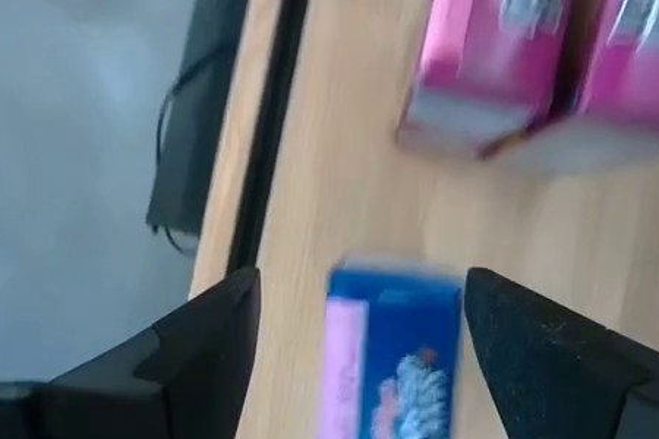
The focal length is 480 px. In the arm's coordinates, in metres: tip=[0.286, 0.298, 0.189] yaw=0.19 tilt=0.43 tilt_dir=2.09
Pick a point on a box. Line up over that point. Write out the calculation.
Box: at (393, 305)
Spot straight below the gripper: (376, 281)
Error right in the image: about 0.005 m
Error up in the image: about -0.007 m
Image right, in the arm's axes = (cos(yaw), sin(yaw)) = (cos(0.19), sin(0.19)) = (0.982, 0.189)
Image up, in the arm's axes = (-sin(yaw), cos(yaw)) = (-0.189, 0.982)
Move = error right * image right + error up * image up = 0.005 * (0.982, 0.189) + (-0.007) * (-0.189, 0.982) = (0.006, -0.006) m
Target = tip + move = (0.286, 0.298) + (0.006, -0.006) = (0.292, 0.292) m
Length of the move = sqrt(0.006^2 + (-0.006)^2) = 0.008 m
Lined up before the move (within 0.02 m)? 0.008 < 0.02, so yes
